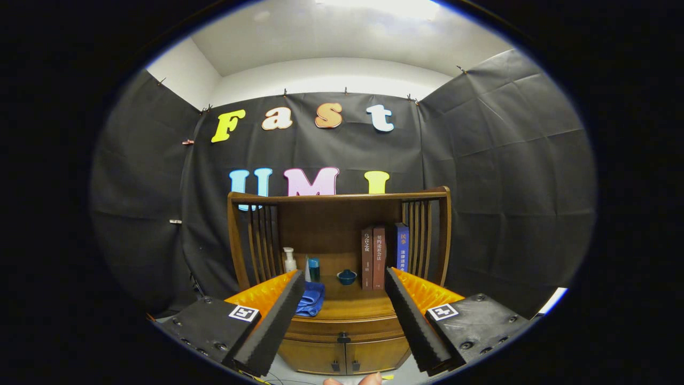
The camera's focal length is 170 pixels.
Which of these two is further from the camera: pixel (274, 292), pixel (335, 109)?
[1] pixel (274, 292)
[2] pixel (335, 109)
2
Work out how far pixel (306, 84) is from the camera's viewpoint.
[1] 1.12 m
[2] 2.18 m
1
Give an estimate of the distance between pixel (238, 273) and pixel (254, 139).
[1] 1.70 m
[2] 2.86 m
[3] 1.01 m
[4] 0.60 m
3
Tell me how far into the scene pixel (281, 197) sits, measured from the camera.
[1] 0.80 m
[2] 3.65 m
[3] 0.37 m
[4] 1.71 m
3
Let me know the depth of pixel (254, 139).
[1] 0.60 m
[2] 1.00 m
2
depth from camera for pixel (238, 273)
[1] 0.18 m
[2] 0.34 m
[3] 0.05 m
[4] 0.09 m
2
